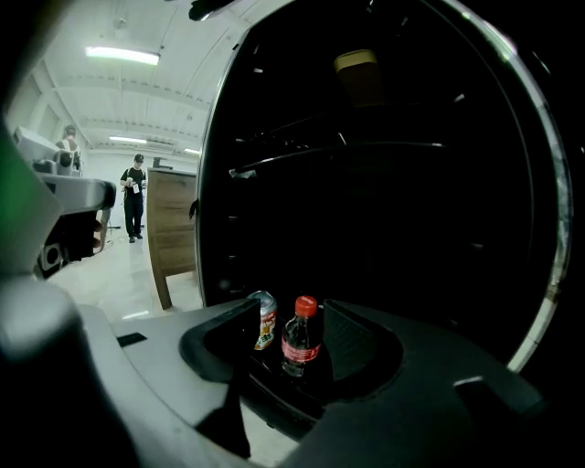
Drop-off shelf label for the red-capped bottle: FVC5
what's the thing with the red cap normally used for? Holding a soft drink
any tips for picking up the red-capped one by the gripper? Grip it around the body with light force and keep it upright so it doesn't get squashed or tip over.
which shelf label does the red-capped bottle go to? FVC5
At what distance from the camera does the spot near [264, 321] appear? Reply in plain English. It's 209 millimeters away.
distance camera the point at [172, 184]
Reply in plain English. It's about 556 millimeters away.
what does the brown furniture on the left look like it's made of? It looks like wood or a wood-grain laminate.
